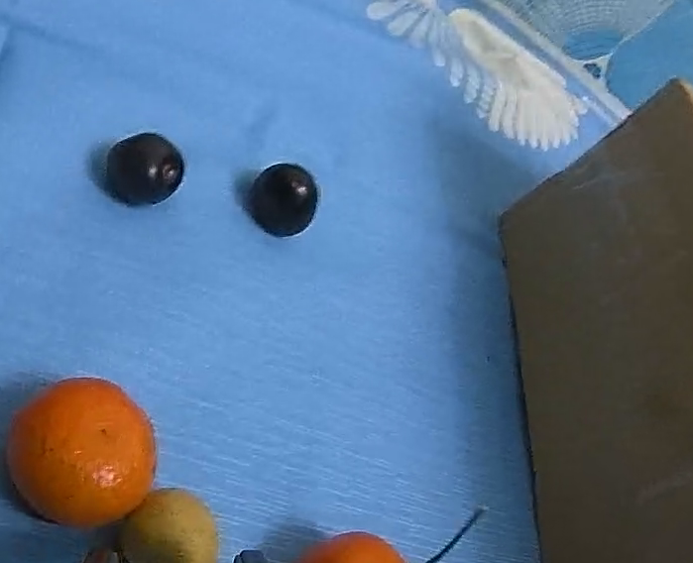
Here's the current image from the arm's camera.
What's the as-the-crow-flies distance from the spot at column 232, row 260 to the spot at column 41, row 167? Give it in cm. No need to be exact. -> 8 cm
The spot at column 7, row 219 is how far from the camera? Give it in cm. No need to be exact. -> 22 cm
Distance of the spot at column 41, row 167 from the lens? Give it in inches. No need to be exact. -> 9 in
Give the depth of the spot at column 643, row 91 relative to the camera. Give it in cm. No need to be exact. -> 62 cm
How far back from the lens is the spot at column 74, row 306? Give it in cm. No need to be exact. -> 22 cm
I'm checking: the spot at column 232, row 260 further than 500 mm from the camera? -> no
